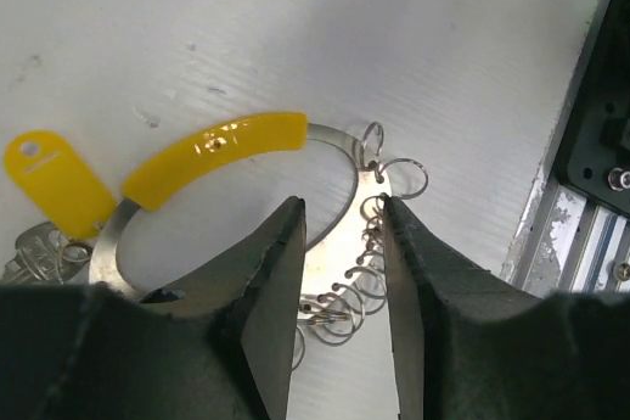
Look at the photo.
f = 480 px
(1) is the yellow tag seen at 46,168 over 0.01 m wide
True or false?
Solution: true
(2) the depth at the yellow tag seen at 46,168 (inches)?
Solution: approximately 7.3 in
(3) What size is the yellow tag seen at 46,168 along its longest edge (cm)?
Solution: approximately 4.6 cm
